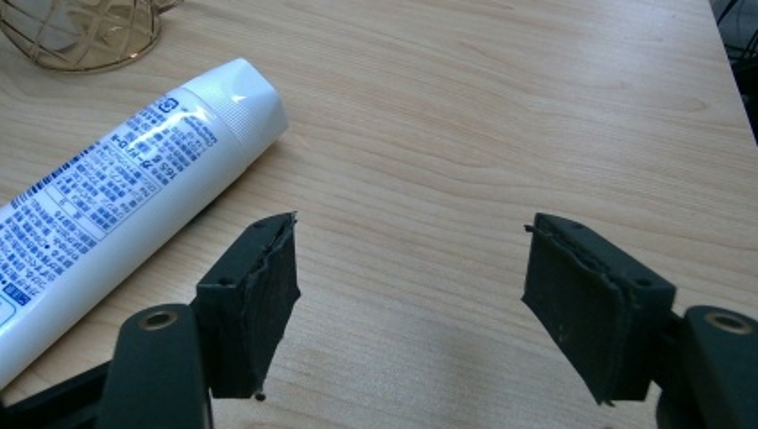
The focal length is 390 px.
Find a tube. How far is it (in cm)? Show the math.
Location: (90, 220)
Opposite edges: (68, 161), (150, 252)
Size in pixels = sqrt((150 - 68)^2 + (252 - 161)^2) = 122 px
Actual size: about 4.0 cm
Distance from the camera = focal length * actual size / size in pixels = 390 * 4.0 / 122 = 12.8 cm
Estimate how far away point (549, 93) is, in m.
0.210
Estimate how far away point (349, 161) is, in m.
0.174
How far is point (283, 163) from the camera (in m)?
0.172
